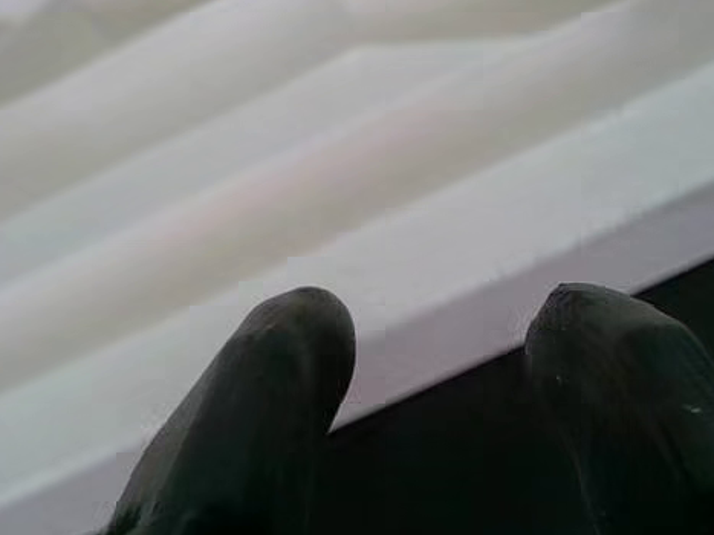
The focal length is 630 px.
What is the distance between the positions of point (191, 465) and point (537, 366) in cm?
5.6

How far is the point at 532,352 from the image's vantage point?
9.8cm

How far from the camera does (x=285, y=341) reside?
7.7 centimetres

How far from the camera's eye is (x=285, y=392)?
70 mm

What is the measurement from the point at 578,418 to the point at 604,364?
10 millimetres

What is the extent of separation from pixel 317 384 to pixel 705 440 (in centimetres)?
4.3

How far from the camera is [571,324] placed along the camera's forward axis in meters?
0.085

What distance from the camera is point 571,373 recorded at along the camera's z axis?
0.082 meters

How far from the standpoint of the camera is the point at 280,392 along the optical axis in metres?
0.070

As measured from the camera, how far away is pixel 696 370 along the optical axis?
6.4 centimetres

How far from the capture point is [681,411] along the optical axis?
60 millimetres

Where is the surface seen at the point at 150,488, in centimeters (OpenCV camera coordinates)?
(-2.0, 2.2, 6.1)

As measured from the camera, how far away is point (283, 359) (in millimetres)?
74

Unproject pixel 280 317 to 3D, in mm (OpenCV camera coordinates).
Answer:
(-10, 7, 83)

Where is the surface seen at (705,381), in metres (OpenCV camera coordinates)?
(0.036, 0.012, 0.062)
